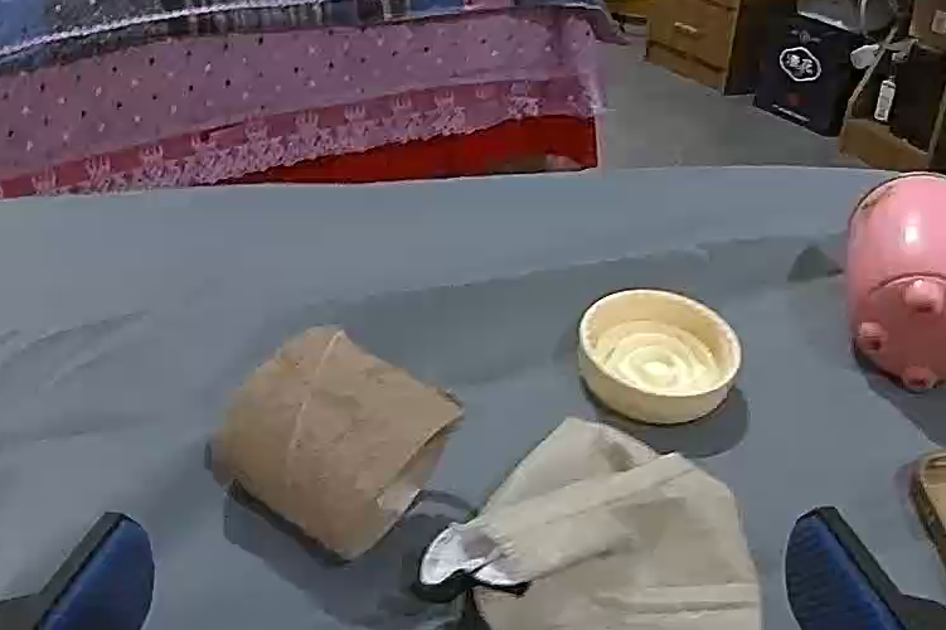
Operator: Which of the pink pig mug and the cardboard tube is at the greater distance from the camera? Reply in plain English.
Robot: In terms of distance to the camera, between the pink pig mug and the cardboard tube the larger belongs to the pink pig mug.
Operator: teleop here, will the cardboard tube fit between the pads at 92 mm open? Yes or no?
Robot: Yes
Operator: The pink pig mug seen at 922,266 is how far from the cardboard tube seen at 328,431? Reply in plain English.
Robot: distance from the cardboard tube seen at 328,431 to the pink pig mug seen at 922,266 is roughly 233 mm
